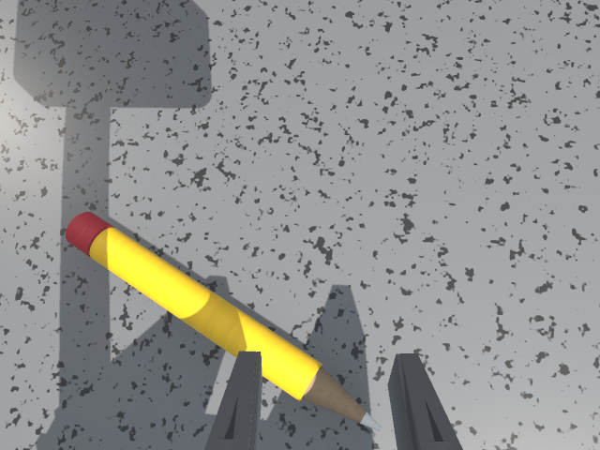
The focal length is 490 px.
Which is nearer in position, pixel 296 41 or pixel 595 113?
pixel 595 113

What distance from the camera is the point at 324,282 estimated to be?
0.163 m

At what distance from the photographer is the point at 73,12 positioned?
0.207 meters

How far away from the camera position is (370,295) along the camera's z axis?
0.525 ft

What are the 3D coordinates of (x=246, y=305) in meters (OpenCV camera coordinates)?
(-0.018, 0.027, 0.163)

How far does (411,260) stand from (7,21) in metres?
0.197

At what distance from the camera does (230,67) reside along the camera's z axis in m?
0.191

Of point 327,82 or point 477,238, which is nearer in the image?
point 477,238

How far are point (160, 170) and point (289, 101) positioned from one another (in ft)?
0.179

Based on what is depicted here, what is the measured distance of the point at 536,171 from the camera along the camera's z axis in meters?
0.166

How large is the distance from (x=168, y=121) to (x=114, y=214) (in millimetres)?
41

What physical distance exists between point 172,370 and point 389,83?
128 millimetres

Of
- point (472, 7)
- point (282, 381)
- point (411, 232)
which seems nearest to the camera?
point (282, 381)

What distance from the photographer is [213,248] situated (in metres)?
0.170

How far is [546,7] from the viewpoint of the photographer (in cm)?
18.4

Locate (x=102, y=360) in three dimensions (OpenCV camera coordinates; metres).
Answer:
(-0.066, 0.046, 0.163)

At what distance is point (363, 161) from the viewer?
17.4 cm
